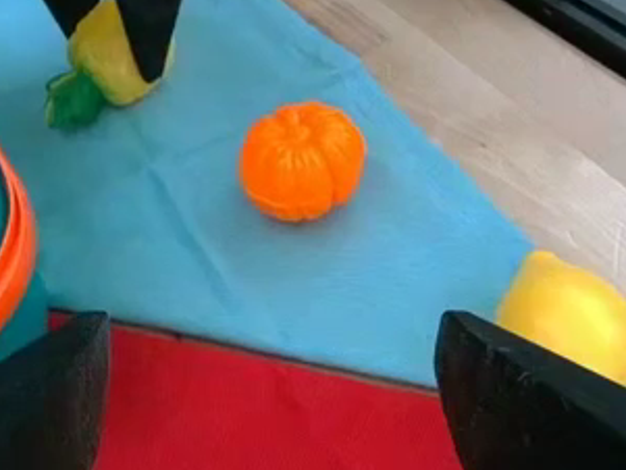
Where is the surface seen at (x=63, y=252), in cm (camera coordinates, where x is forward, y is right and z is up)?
(29.5, -11.4, -0.8)

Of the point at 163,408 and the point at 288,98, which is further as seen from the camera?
the point at 288,98

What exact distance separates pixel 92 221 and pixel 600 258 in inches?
8.43

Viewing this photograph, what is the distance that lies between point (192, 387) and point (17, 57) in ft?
0.819

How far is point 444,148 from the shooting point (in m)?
0.315

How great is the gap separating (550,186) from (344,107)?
0.099m

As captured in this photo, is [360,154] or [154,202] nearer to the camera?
[360,154]

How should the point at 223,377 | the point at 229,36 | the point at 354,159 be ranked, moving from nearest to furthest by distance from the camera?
the point at 223,377 < the point at 354,159 < the point at 229,36

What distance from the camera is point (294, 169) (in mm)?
268

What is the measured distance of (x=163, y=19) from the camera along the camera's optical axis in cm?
31.6

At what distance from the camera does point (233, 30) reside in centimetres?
37.5

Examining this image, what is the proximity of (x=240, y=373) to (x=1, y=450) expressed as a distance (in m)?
0.194

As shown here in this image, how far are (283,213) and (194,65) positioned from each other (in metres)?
0.129

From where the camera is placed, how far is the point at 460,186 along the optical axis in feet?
0.980

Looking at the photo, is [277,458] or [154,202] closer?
[277,458]

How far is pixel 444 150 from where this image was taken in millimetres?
314

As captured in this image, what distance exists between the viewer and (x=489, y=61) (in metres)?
0.346

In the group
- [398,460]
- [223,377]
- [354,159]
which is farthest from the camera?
[354,159]

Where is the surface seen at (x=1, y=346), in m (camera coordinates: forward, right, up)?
(0.226, -0.111, -0.040)

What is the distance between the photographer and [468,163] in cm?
30.9

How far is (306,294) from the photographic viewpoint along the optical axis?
271mm

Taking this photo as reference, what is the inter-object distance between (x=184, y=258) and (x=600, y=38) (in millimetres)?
224

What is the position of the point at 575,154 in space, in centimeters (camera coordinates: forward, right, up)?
(30.7, 11.1, 3.4)
